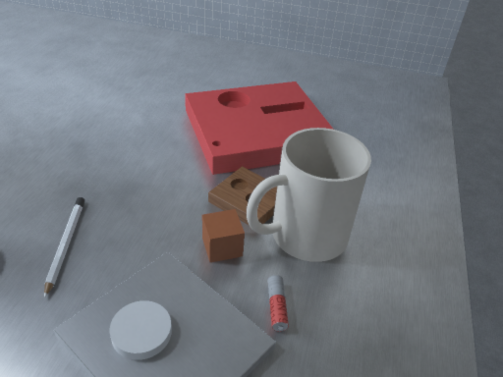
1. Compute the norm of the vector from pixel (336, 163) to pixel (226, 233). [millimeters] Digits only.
133
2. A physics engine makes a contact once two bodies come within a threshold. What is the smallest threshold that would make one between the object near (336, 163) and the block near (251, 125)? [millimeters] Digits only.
77
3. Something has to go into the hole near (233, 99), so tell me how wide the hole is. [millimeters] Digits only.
44
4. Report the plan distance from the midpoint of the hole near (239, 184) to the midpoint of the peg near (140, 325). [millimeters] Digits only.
202
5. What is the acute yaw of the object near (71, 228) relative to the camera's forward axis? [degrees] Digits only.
4
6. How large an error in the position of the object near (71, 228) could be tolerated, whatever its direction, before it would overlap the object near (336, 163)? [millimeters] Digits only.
176
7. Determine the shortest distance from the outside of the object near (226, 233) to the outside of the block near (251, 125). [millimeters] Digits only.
97
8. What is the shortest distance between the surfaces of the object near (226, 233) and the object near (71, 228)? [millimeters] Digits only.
128
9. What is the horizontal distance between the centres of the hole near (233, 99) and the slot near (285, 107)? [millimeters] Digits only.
70
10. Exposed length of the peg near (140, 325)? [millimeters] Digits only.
10
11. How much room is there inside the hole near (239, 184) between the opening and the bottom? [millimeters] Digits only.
6
